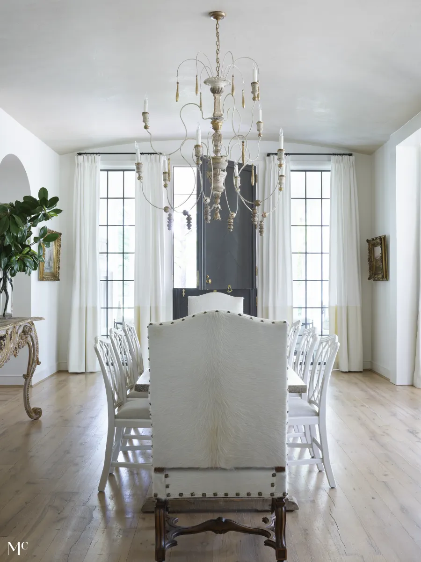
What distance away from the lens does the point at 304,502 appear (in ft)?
9.30

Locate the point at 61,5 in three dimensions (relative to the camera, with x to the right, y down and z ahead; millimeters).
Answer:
(-999, -1838, 3293)

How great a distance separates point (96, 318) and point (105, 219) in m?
1.49

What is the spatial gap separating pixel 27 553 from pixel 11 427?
7.21 ft

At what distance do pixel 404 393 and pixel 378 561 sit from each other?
3631 millimetres

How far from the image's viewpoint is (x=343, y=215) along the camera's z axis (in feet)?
22.6

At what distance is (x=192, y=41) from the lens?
12.8 feet

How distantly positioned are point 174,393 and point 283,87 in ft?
12.4

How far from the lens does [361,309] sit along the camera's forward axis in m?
6.98

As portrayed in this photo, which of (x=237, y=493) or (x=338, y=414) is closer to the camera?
(x=237, y=493)

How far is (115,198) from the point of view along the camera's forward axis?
7254 millimetres

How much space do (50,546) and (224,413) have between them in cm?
112

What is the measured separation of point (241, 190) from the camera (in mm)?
6449

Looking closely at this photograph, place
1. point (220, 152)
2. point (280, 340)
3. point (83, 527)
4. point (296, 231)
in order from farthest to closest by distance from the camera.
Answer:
point (296, 231), point (220, 152), point (83, 527), point (280, 340)

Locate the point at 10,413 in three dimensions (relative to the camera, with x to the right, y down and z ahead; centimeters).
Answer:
(-193, 128, 474)

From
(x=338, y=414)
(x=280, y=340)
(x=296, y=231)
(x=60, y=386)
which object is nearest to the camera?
(x=280, y=340)

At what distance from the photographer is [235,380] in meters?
2.07

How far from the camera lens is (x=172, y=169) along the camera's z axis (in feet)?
23.1

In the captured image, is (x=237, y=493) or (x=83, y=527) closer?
(x=237, y=493)

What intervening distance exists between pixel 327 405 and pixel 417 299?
192 cm

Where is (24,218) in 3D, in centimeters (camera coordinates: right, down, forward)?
(-177, -59, 468)

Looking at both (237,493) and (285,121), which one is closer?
(237,493)

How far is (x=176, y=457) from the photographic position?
2117 mm
